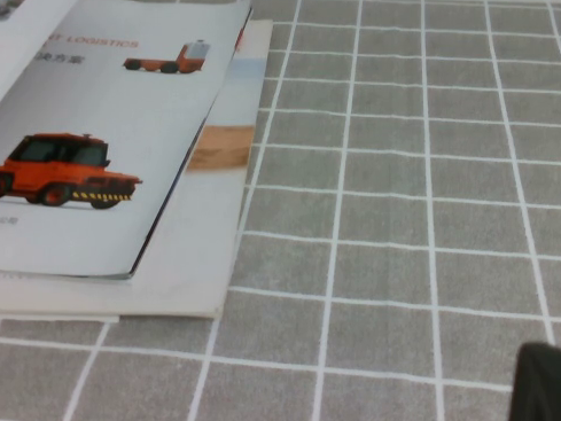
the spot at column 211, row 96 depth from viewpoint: 18 in
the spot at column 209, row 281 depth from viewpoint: 13 in
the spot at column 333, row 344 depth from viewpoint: 12 in
